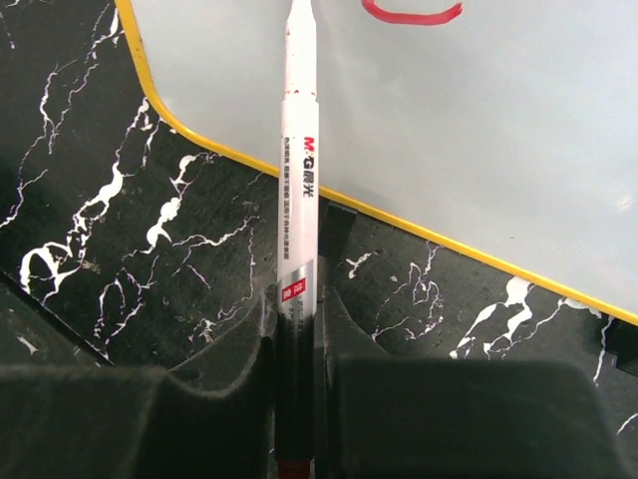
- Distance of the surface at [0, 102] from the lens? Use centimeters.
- 23.0 cm.
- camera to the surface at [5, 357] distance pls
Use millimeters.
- 251 mm.
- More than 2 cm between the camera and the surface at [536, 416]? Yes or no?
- Yes.
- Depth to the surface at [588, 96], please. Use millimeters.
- 110 mm.
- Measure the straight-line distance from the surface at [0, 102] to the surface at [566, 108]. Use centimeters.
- 26.6 cm.
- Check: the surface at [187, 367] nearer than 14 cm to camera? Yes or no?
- Yes.
